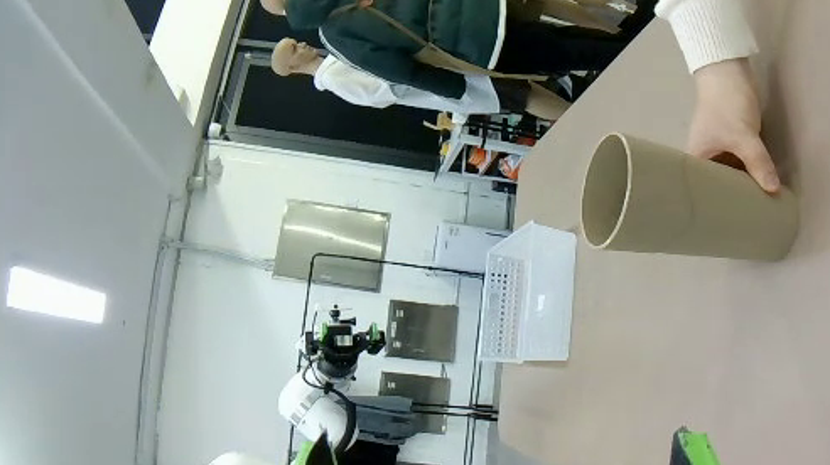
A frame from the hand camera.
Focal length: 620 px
How wide is the cup at x=685, y=196, so I know how far to open the claw? Answer in m. Round it. Leave out the unit. 0.07
Please report the distance between the lens and the cup at x=685, y=196. Answer in m. Round it. Leave out the unit. 0.40
